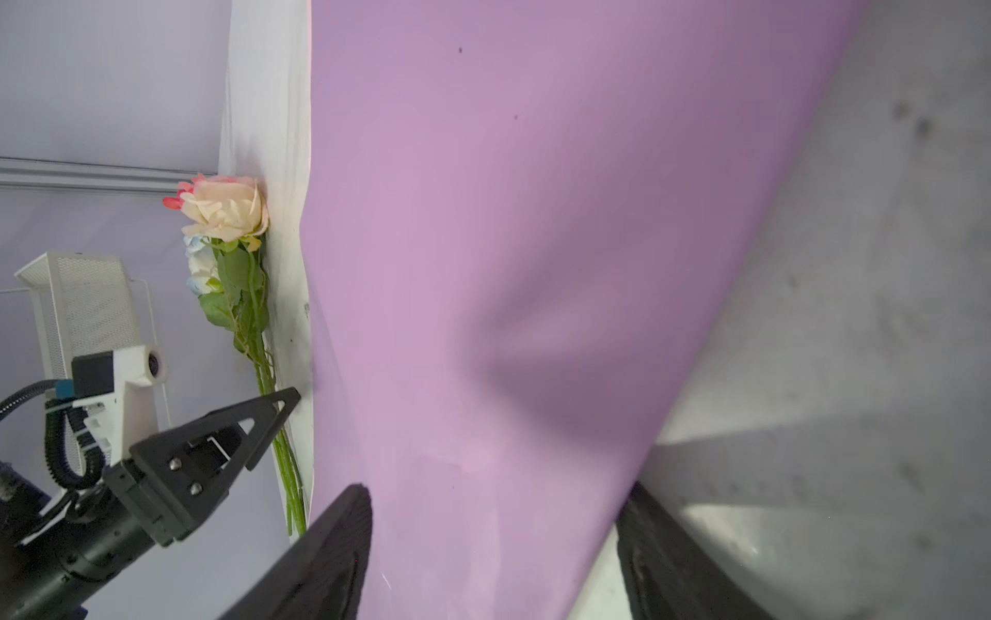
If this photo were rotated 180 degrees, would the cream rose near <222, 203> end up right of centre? yes
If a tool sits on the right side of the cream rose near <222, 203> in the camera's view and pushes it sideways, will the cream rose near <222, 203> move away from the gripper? yes
